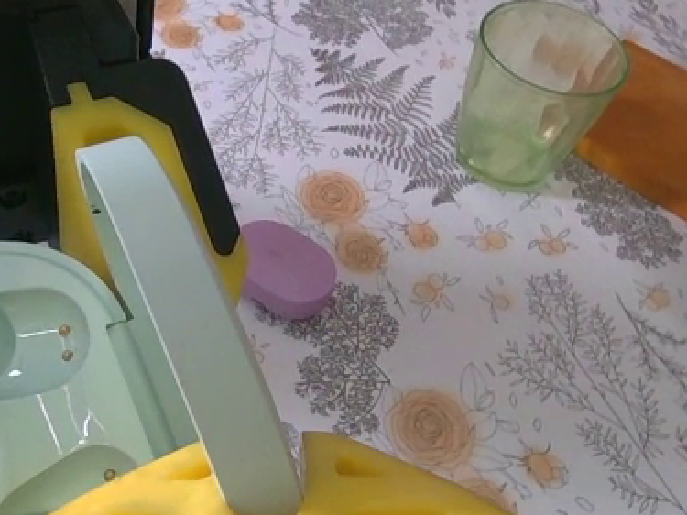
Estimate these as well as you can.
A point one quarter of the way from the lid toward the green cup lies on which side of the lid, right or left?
right

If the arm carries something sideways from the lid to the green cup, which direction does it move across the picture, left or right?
right

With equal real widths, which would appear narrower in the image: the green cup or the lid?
the green cup

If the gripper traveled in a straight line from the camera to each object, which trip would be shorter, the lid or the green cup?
the lid

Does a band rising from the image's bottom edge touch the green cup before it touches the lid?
no

